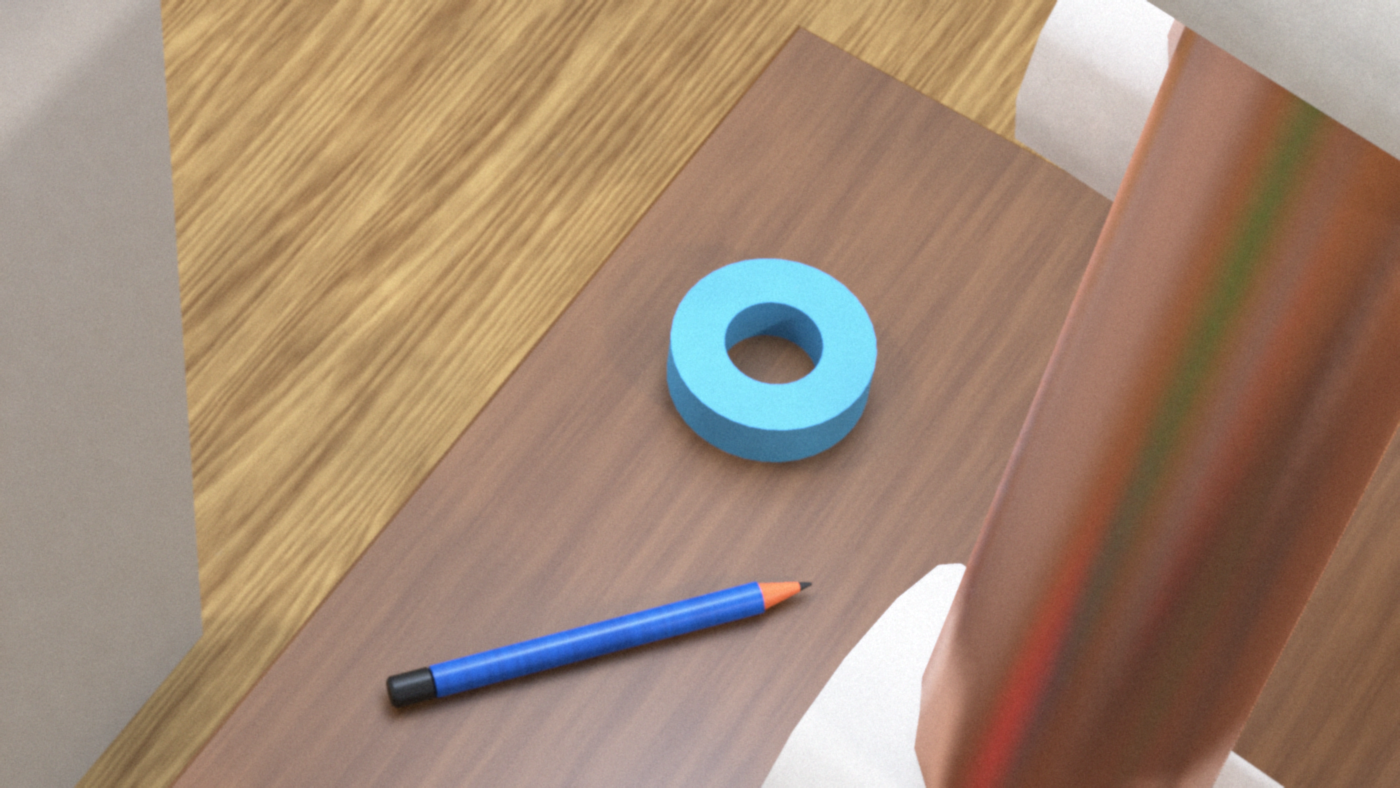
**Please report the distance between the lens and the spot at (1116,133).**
approximately 90.6 centimeters

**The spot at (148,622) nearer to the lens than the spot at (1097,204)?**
no

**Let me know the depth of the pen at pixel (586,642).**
approximately 111.6 centimeters

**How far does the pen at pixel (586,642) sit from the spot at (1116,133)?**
approximately 28.8 centimeters

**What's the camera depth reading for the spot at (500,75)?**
approximately 219.2 centimeters

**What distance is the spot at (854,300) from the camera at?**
approximately 118.2 centimeters

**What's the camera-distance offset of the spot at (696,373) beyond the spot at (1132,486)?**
approximately 36.6 centimeters

